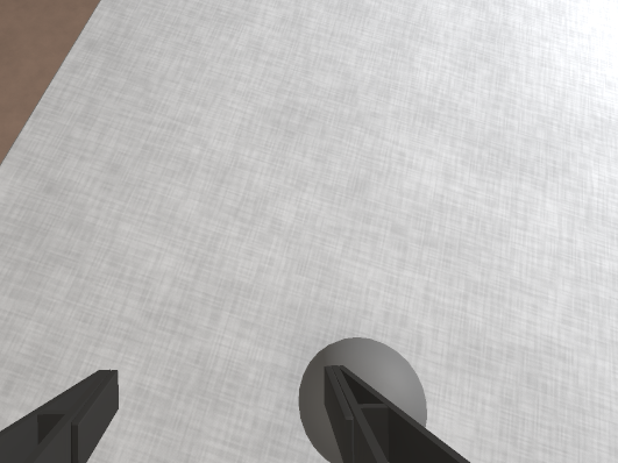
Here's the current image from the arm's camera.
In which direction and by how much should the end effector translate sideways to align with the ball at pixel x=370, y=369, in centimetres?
6.7 centimetres right
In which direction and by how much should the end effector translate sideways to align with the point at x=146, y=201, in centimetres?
6.3 centimetres left
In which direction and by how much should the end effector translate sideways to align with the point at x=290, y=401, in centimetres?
3.2 centimetres right
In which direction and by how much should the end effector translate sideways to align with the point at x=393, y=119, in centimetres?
12.0 centimetres right
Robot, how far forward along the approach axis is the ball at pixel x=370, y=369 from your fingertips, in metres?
0.090 metres
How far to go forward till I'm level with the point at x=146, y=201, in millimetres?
181 millimetres
